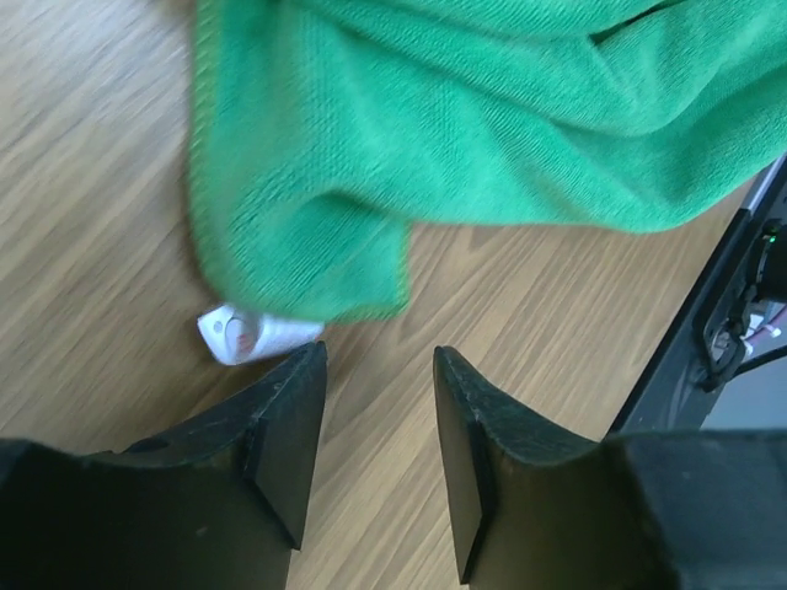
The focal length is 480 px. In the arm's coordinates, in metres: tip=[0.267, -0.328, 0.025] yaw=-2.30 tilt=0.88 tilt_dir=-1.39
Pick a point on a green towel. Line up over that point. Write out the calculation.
Green towel: at (357, 119)
Spot straight below the gripper: (355, 343)
Gap right in the picture: about -0.016 m
Gap up in the picture: about 0.066 m
Picture right, in the arm's axes = (cos(yaw), sin(yaw)) = (cos(-2.30), sin(-2.30)) = (-0.666, -0.746)
Picture up, in the arm's axes = (-sin(yaw), cos(yaw)) = (0.746, -0.666)
Move = gap right * picture right + gap up * picture up = -0.016 * (-0.666, -0.746) + 0.066 * (0.746, -0.666) = (0.060, -0.032) m
Target = tip + move = (0.267, -0.328) + (0.060, -0.032) = (0.327, -0.360) m
Distance to move = sqrt(0.060^2 + (-0.032)^2) = 0.068 m
Lined up to begin with (within 0.02 m)? 0.068 >= 0.02, so no
